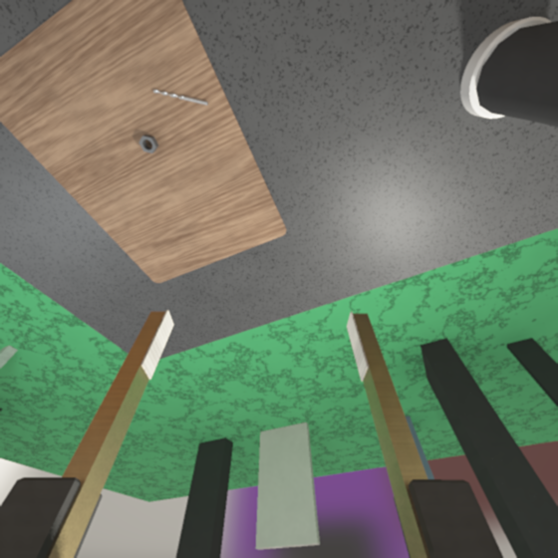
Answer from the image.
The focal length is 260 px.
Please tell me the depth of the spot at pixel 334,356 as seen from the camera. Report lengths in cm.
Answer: 192.3
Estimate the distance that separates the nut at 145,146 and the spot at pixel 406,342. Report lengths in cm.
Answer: 194.6
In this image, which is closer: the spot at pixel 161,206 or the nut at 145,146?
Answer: nut at 145,146
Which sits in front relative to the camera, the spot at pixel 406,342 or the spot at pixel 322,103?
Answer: spot at pixel 322,103
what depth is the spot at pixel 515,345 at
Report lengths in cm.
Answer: 182.2
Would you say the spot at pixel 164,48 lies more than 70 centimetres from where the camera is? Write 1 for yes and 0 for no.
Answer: 0
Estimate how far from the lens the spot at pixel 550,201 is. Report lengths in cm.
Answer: 41.0
